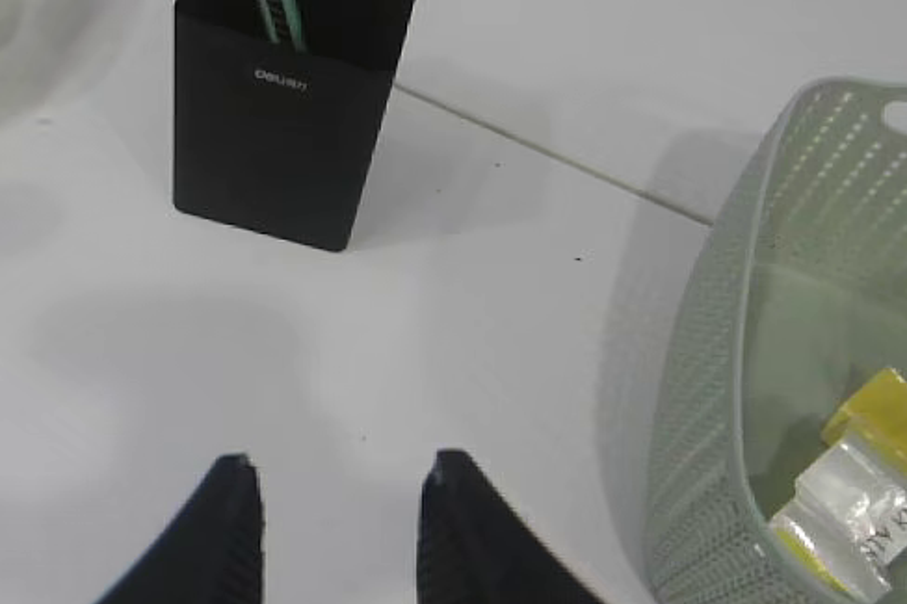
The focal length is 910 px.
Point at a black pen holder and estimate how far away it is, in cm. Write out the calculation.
Pixel: (277, 123)
Opposite edges: (178, 41), (386, 96)
Size in the image = √((386 − 178)² + (96 − 41)²) = 215 px
Actual size ≈ 7.0 cm
Depth = focal length × actual size ÷ size in the image = 910 × 7.0 ÷ 215 = 29.6 cm
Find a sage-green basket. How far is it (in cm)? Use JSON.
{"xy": [811, 294], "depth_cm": 39.4}
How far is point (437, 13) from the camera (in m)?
0.468
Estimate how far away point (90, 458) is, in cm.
31.2
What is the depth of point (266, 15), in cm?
35.8
